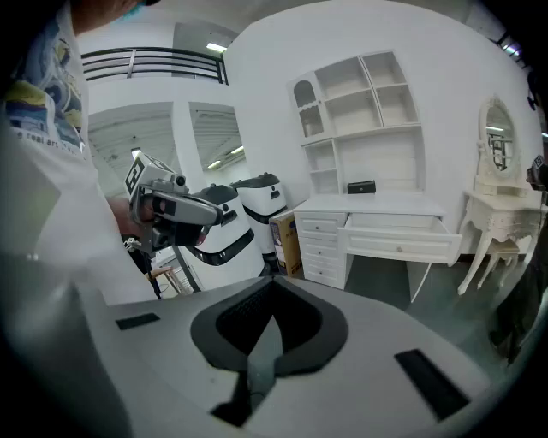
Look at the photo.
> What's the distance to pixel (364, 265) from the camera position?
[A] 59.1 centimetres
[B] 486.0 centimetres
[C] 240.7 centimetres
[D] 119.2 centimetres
D
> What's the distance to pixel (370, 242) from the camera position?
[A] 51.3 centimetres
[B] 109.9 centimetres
A
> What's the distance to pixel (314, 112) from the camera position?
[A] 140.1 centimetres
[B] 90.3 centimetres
B
